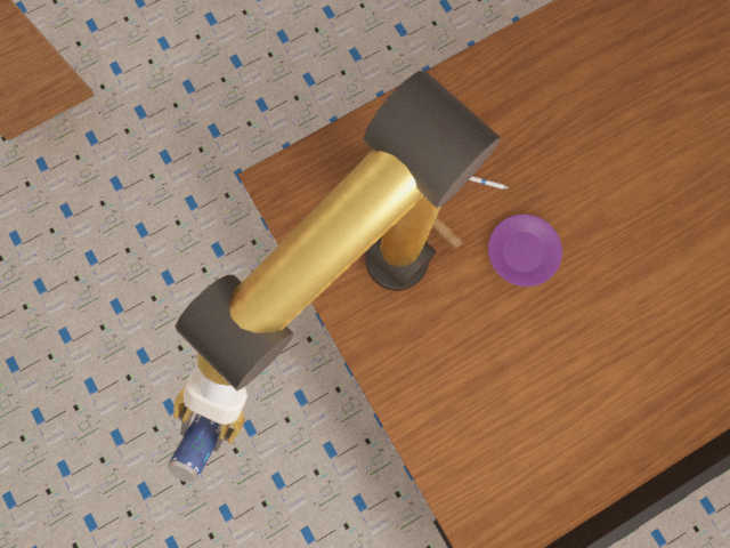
Measure the can at <194, 449> to point <199, 355>, straight line. Answer in a sentence.
The actual distance between the can at <194, 449> and point <199, 355> is close to 0.23 meters.
i need the depth for the can at <194, 449>
Answer in a sentence.
From the lens, the can at <194, 449> is about 1.04 meters away.
How far apart are point <346, 195> and the plate at <525, 250> in real space, point to point? Tell me briefly.
Straight-line distance, point <346, 195> to the plate at <525, 250>: 0.78 meters.
Now find how far point <27, 266> is from point <467, 86>. Answer in a sentence.
In the real scene, point <467, 86> and point <27, 266> are separated by 1.52 meters, point to point.
What's the depth of the plate at <525, 250> in this frame? Answer in a sentence.
Looking through the camera, the plate at <525, 250> is about 1.43 meters away.
Find the distance between point <559, 475> and the camera. Tell me briefly.
Point <559, 475> has a depth from the camera of 1.35 meters.
In terms of distance to the camera, which is greater: point <27, 266> or point <467, 86>? Answer in a sentence.
Given point <27, 266> and point <467, 86>, the farther one from the lens is point <27, 266>.
Please tell me the depth of point <341, 246> as seen from the camera. Tell me briefly.
The photo places point <341, 246> at a depth of 0.76 meters.
